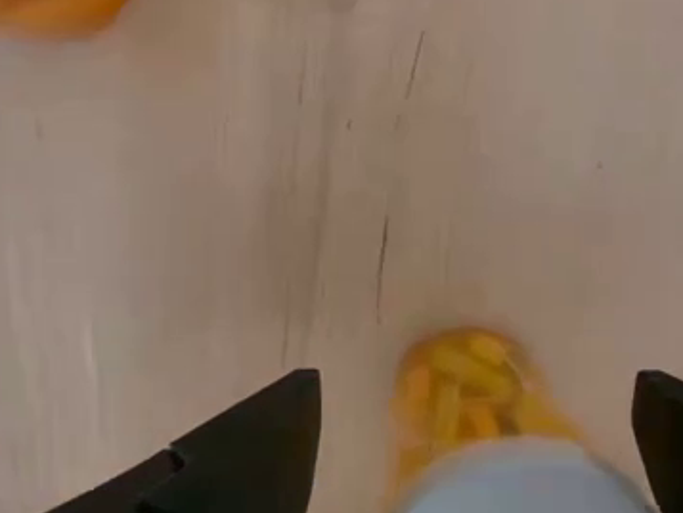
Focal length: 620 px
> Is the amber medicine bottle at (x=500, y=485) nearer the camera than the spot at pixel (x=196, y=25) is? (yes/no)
Yes
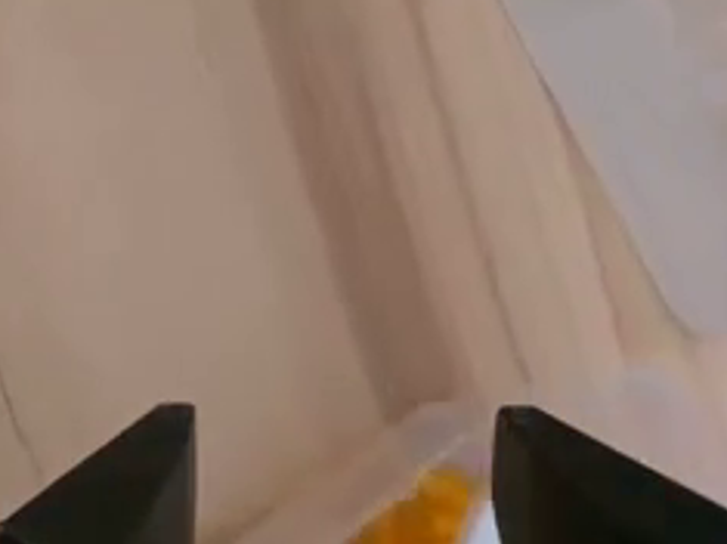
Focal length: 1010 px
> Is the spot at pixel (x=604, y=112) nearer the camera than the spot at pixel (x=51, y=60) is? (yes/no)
No
